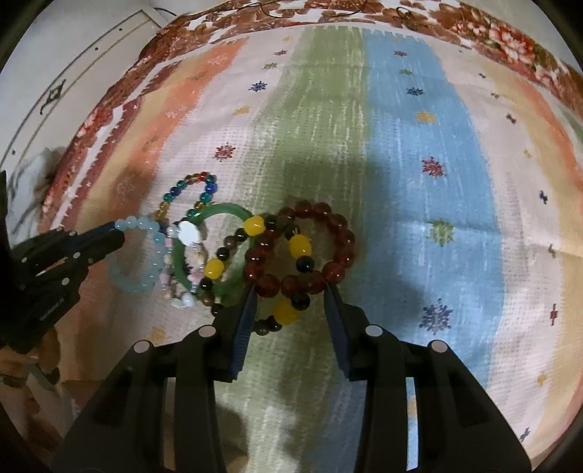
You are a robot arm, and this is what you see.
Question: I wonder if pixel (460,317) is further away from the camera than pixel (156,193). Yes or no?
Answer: no

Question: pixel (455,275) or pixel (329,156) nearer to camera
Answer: pixel (455,275)

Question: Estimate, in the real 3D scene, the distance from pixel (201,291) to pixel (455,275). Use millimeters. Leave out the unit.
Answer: 174

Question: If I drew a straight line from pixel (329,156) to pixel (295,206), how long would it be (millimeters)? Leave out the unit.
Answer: 57

